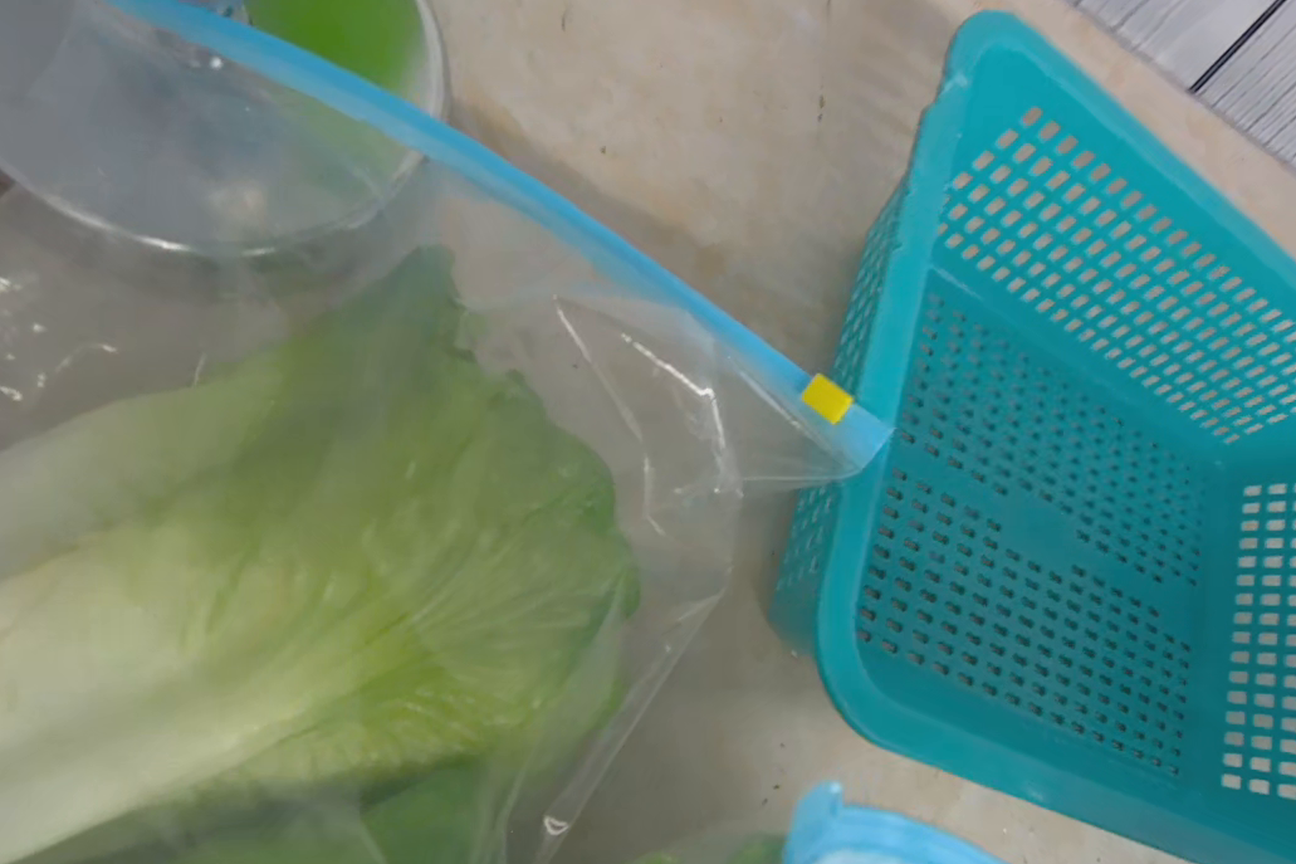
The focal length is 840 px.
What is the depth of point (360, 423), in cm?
20.3
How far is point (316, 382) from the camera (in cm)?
21.4
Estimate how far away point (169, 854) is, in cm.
18.4
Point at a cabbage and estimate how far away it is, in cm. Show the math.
Pixel: (293, 577)
Opposite edges: (78, 419), (259, 797)
Span in the image = sqrt((259 - 78)**2 + (797 - 419)**2) = 419 px
Real span ~ 9.7 cm
Distance = focal length * real span / span in the image = 840 * 9.7 / 419 = 19.4 cm
